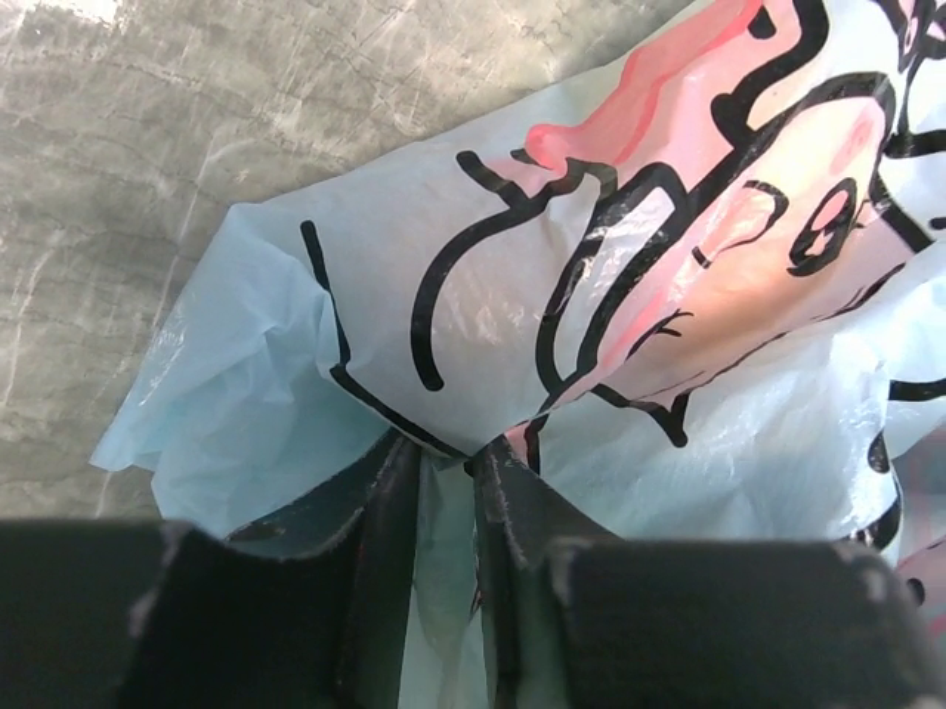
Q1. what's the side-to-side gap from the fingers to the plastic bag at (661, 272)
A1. Right 5.4 cm

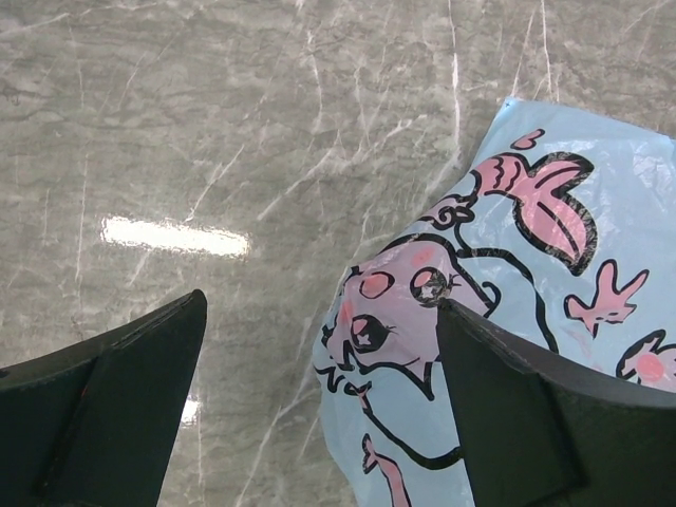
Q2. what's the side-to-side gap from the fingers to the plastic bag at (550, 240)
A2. Right 12.4 cm

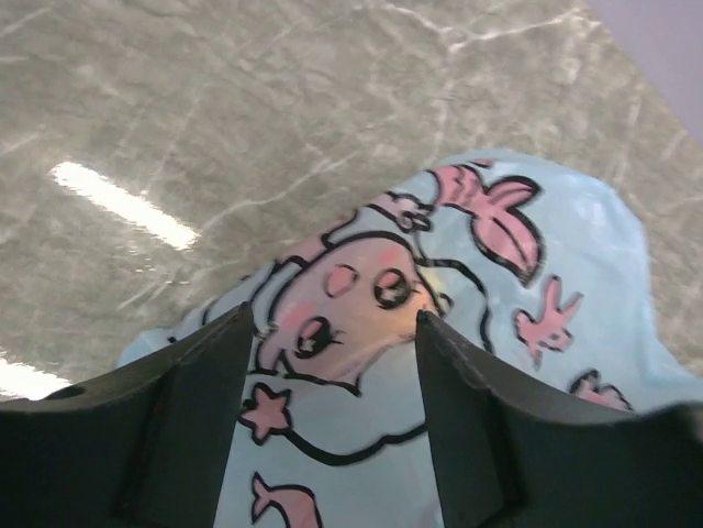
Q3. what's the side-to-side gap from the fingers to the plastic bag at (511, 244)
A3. Right 9.8 cm

